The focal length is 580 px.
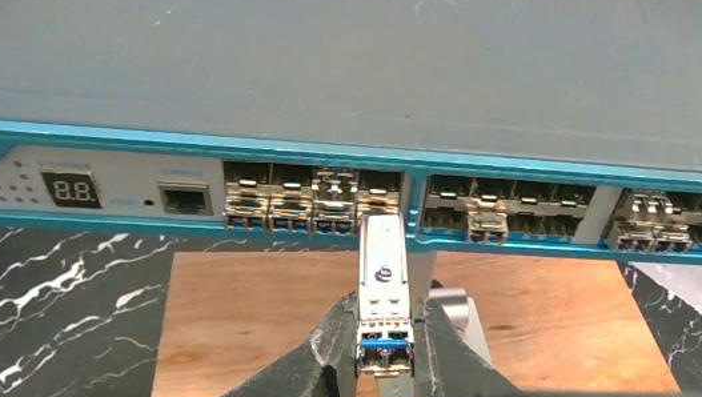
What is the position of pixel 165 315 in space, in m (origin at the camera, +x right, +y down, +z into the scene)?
(-0.151, 0.097, 0.490)

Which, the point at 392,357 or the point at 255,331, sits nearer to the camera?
the point at 392,357

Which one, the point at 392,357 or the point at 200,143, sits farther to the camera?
the point at 200,143

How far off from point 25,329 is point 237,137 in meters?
0.399

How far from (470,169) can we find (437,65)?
2.35 inches

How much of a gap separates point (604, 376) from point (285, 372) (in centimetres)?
46.1

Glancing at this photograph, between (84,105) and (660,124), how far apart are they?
0.642ft

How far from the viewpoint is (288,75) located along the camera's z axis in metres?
0.212

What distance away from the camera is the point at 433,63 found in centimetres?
22.6

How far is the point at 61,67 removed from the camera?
0.206m

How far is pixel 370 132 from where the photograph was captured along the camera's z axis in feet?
0.619

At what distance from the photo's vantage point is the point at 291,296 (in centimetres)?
51.3

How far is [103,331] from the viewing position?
0.490 metres

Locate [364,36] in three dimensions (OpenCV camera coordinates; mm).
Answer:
(6, -65, 239)

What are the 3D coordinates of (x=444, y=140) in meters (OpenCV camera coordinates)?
(0.031, -0.019, 0.188)

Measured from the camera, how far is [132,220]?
206 millimetres

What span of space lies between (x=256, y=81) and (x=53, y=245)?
42.7 cm

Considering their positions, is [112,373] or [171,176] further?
[112,373]

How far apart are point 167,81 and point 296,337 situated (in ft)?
1.044

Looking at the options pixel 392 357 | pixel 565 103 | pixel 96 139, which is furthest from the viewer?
pixel 565 103

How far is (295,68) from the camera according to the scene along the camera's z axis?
216mm

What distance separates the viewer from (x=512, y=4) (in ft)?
0.902

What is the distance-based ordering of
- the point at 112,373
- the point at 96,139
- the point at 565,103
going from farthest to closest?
the point at 112,373
the point at 565,103
the point at 96,139
